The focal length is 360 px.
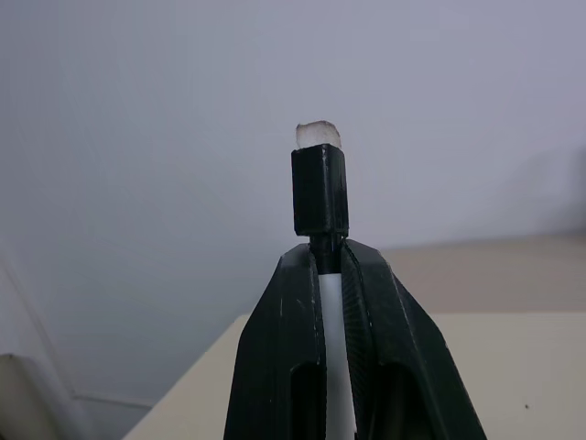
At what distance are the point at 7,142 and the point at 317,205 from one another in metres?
0.998

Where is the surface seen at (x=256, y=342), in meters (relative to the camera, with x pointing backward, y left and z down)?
(-0.064, 0.006, 0.022)

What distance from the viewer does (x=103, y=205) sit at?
31.22 inches

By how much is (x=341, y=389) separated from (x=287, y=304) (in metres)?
0.027

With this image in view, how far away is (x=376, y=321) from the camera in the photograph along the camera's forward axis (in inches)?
2.50

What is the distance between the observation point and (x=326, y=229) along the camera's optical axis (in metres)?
0.093

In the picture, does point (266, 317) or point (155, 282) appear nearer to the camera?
point (266, 317)

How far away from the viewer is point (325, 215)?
3.70 inches

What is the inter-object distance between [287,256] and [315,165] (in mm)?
26

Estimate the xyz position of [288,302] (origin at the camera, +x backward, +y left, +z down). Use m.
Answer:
(-0.069, 0.001, 0.016)

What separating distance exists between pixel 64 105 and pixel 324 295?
2.906 feet

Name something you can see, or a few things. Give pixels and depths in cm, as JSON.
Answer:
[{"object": "white-and-black marker", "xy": [320, 189], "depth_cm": 9.6}]

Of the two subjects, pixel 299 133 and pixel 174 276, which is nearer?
pixel 299 133

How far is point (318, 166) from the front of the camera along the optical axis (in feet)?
0.316

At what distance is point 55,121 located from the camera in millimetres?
779

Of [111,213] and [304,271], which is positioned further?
[111,213]

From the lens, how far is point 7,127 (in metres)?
0.809

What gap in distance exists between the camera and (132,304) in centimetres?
86.3
